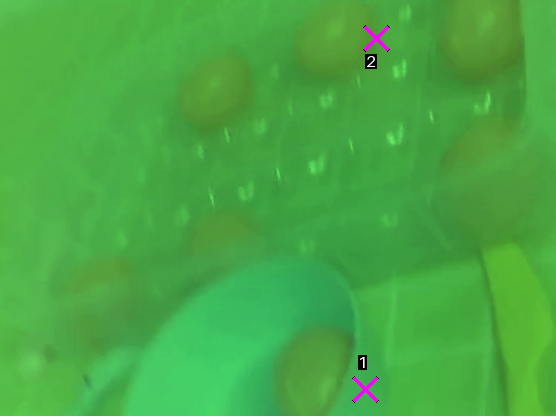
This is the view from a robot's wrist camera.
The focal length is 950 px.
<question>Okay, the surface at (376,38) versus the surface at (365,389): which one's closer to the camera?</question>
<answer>the surface at (365,389)</answer>
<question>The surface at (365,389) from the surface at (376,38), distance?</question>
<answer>256 mm</answer>
